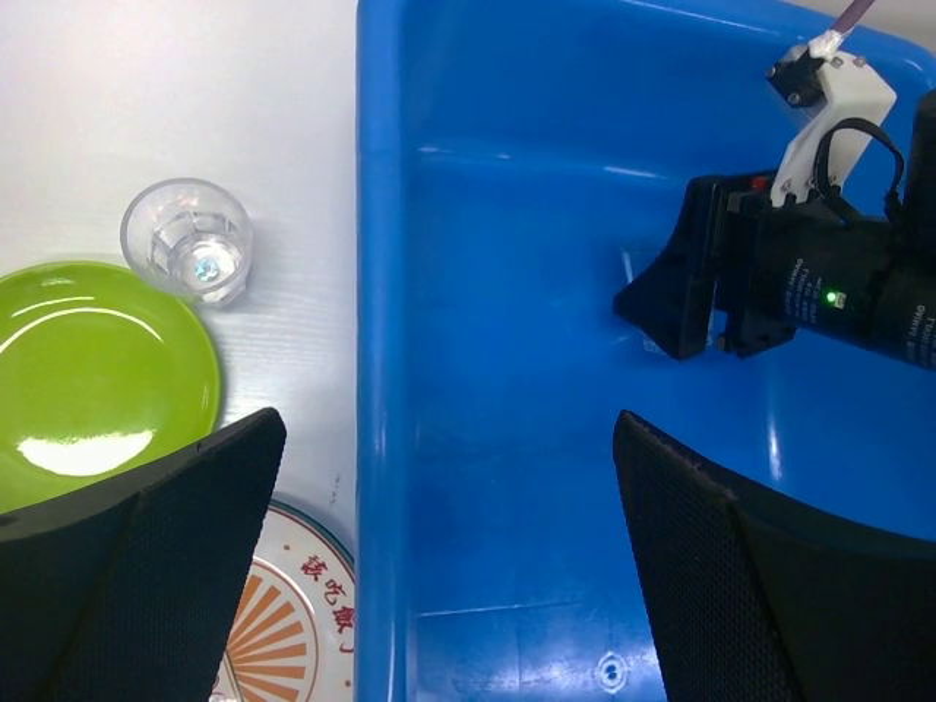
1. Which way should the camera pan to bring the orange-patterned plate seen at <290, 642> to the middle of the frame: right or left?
left
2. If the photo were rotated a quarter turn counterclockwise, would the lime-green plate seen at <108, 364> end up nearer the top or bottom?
bottom
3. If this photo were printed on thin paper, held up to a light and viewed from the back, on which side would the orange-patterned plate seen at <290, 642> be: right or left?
right
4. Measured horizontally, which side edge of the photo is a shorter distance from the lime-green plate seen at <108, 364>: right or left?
left
